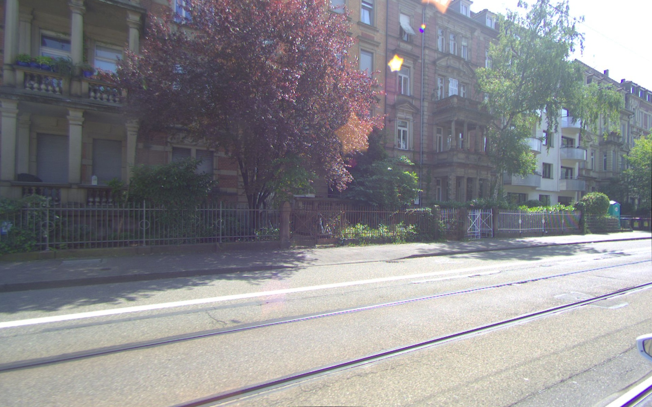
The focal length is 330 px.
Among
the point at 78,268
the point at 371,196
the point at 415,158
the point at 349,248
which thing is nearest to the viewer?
the point at 78,268

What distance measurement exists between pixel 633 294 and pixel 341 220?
336 inches

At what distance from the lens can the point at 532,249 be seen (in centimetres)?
1288

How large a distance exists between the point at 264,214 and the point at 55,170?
8.60 metres

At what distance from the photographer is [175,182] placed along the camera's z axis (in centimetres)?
925

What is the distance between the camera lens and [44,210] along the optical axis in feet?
28.7

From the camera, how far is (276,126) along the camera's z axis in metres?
9.51

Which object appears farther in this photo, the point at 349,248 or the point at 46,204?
the point at 349,248

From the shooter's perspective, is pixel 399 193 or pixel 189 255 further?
pixel 399 193

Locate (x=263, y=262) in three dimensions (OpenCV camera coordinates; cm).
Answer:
(-166, 140, 856)

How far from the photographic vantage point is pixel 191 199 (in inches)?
389

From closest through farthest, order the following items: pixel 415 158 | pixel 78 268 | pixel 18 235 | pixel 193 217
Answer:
pixel 78 268 < pixel 18 235 < pixel 193 217 < pixel 415 158

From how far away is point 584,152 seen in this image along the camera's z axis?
3606cm

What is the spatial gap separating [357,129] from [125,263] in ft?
24.4

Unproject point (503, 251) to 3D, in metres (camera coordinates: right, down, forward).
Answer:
(6.38, 1.59, 12.16)

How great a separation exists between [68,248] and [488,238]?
16554 millimetres

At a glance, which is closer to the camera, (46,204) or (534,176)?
(46,204)

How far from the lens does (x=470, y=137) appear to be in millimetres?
25870

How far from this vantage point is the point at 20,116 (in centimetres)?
1222

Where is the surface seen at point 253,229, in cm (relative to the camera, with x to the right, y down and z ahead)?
(-271, 83, 1211)

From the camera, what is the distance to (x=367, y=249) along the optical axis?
1148cm

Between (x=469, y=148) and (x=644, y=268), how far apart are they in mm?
15252

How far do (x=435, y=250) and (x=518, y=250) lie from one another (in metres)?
3.39
